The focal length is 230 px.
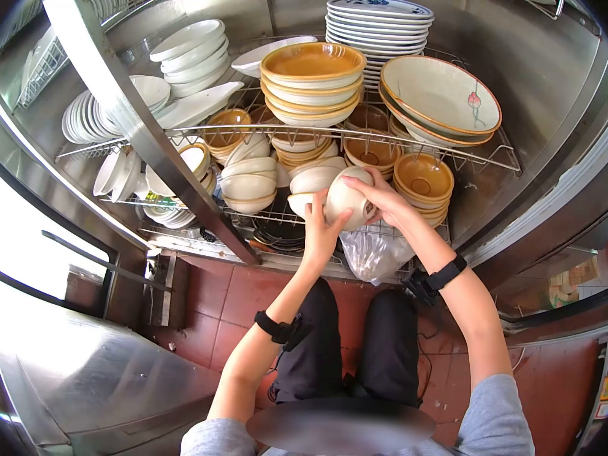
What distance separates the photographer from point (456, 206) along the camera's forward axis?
0.441m

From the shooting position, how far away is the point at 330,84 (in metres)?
0.224

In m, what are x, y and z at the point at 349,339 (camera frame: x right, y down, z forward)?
(0.161, 0.391, 0.743)

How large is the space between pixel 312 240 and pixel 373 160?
0.270 metres

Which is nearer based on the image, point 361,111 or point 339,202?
point 339,202

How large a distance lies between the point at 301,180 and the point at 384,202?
19.3cm

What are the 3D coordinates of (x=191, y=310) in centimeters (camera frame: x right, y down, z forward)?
(-46.8, 34.3, 85.4)

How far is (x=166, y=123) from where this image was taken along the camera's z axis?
35.0 centimetres

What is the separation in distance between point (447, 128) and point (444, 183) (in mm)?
258

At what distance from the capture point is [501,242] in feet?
0.828

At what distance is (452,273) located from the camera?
270 millimetres

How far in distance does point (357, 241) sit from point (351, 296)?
0.289m

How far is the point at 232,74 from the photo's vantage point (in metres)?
0.426

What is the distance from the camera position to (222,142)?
0.566 meters

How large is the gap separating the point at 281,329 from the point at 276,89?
32.4cm

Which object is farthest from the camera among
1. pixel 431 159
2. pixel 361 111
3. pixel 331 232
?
pixel 361 111

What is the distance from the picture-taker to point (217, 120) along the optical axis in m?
0.523

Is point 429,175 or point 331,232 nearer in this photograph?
point 331,232

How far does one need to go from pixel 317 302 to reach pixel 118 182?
0.653 metres

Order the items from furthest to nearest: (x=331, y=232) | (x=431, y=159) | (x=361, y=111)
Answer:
(x=361, y=111) > (x=431, y=159) > (x=331, y=232)

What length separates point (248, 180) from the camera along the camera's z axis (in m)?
0.475

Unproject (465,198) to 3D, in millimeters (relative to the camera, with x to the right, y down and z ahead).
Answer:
(335, -62, 399)
